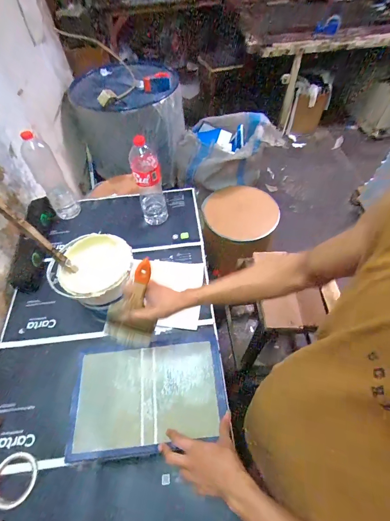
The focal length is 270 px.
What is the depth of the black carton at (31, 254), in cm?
93.9
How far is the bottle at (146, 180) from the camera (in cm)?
90.1
